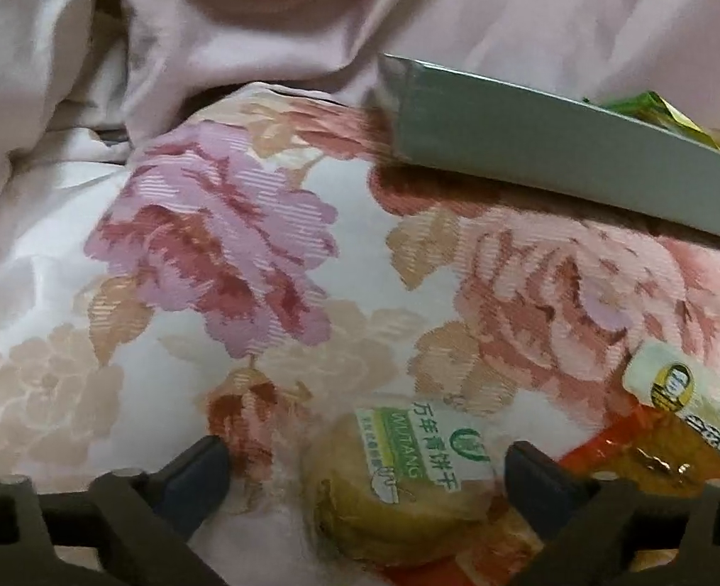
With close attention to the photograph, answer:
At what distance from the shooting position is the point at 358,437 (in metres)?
0.142

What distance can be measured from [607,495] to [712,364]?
0.173 m

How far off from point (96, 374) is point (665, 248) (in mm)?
229

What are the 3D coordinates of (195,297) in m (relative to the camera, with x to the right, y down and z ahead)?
(-0.057, 0.001, 0.177)

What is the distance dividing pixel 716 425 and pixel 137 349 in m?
0.216

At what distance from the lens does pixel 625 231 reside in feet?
0.666

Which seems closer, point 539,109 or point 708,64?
point 539,109

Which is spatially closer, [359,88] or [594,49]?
[359,88]

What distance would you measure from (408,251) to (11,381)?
155 mm

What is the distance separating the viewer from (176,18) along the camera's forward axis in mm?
254

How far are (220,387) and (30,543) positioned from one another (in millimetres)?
101

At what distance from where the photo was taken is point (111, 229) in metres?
0.194

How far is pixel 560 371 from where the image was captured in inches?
7.73

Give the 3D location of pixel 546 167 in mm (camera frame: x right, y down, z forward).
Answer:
(68, -47, 184)

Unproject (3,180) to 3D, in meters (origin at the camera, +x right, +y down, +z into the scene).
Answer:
(-0.162, -0.054, 0.199)

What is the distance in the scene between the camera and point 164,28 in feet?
0.820

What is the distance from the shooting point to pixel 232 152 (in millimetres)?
203

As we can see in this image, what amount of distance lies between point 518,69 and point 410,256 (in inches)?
13.44

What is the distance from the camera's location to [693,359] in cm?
19.1

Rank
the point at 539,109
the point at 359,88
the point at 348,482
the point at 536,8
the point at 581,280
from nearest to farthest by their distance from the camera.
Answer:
the point at 348,482 < the point at 539,109 < the point at 581,280 < the point at 359,88 < the point at 536,8

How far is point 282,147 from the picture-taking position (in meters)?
0.207

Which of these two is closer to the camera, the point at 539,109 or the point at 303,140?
the point at 539,109

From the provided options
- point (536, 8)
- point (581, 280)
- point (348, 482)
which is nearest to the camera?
point (348, 482)
